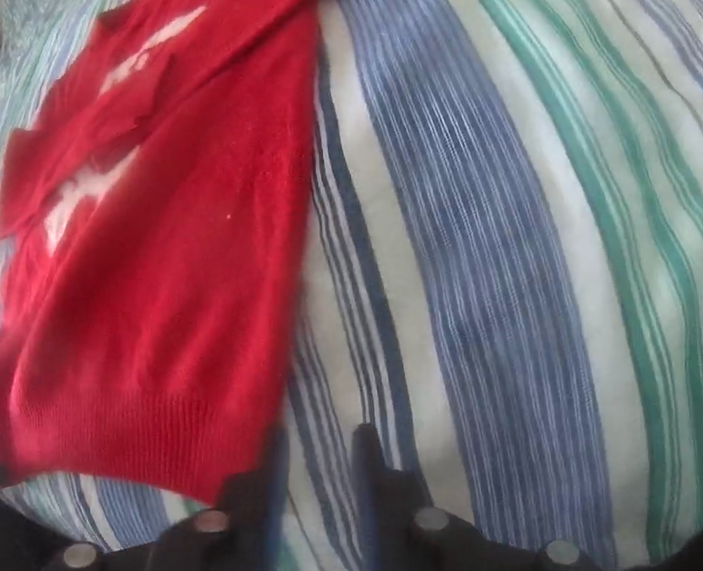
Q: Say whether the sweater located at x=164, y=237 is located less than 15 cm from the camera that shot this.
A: no
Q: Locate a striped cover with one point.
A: x=555, y=195
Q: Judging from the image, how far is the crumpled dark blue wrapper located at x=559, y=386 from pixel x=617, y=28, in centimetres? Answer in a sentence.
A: The camera can't see the crumpled dark blue wrapper from here.
